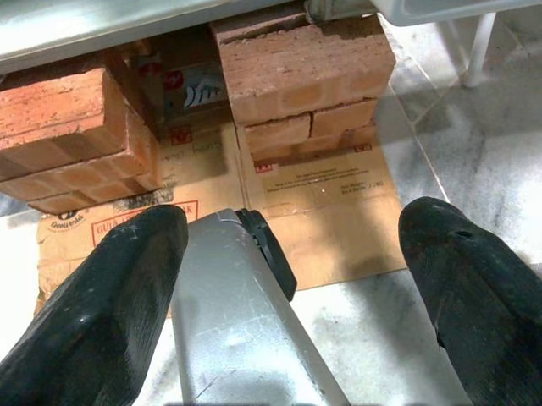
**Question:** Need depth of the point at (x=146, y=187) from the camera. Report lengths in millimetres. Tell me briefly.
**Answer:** About 586 mm.

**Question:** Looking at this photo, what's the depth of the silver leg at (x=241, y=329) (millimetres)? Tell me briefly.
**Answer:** Roughly 144 mm.

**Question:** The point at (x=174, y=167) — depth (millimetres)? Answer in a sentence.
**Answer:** Its depth is about 615 mm.

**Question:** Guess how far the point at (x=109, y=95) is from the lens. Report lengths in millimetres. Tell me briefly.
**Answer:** Roughly 449 mm from the viewpoint.

